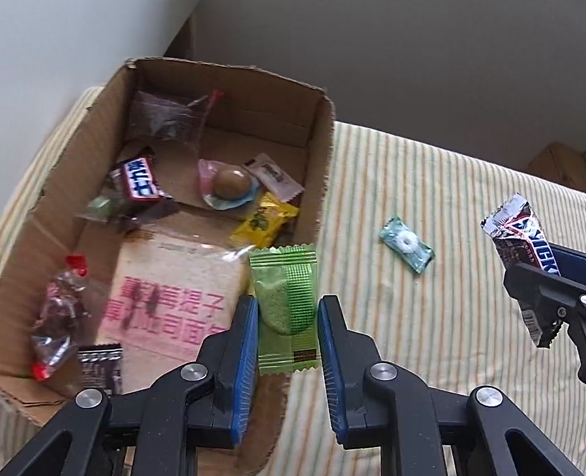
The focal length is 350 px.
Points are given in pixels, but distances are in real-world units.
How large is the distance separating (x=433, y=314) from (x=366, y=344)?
0.534 feet

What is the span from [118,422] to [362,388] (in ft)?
0.188

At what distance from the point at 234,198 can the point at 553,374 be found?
302 millimetres

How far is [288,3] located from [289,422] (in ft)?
2.241

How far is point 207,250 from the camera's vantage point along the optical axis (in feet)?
0.593

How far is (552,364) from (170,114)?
0.379m

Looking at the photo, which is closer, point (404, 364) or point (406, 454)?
point (406, 454)

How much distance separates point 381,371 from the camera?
0.257ft

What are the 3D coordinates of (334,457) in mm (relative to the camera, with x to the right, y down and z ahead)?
(25, 134, 181)

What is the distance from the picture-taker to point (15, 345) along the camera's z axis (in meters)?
0.155

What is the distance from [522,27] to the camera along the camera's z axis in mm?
495

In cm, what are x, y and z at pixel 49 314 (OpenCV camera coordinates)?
(-14.0, 4.7, 16.3)

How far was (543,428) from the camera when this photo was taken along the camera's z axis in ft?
0.650

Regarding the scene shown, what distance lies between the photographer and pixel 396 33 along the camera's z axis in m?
0.593

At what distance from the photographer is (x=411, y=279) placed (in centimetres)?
24.0

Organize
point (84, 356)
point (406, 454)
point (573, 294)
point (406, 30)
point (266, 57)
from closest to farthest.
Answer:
point (406, 454)
point (573, 294)
point (84, 356)
point (406, 30)
point (266, 57)

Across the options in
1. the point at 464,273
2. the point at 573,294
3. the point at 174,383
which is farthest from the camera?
the point at 464,273

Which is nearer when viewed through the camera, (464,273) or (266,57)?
(464,273)

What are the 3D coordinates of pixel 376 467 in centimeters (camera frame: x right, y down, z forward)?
(5.2, 14.4, 18.0)

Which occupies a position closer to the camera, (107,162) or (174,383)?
(174,383)

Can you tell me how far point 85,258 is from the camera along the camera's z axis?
0.207 m

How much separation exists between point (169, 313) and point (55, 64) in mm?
251

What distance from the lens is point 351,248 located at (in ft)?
0.797
